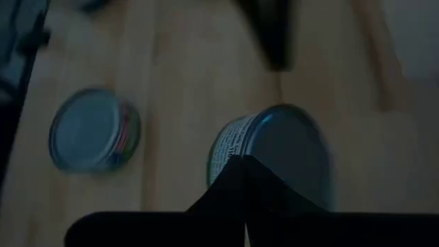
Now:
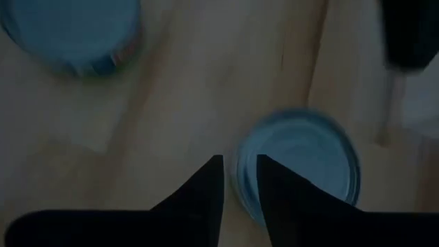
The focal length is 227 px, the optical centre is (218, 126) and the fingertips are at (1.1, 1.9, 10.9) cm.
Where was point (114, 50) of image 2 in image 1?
[113, 144]
